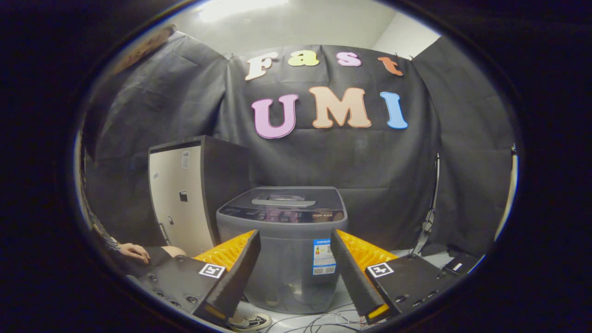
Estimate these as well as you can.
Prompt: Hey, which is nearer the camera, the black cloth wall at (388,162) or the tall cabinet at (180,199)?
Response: The tall cabinet

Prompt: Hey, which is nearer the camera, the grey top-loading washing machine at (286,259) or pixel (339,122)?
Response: The grey top-loading washing machine at (286,259)

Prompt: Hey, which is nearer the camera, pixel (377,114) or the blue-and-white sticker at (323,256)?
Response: The blue-and-white sticker at (323,256)

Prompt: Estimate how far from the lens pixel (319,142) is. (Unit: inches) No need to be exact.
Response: About 29 in

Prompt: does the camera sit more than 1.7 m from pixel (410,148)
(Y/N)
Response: N

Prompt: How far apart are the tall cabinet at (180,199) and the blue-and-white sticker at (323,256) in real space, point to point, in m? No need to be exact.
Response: About 0.45 m

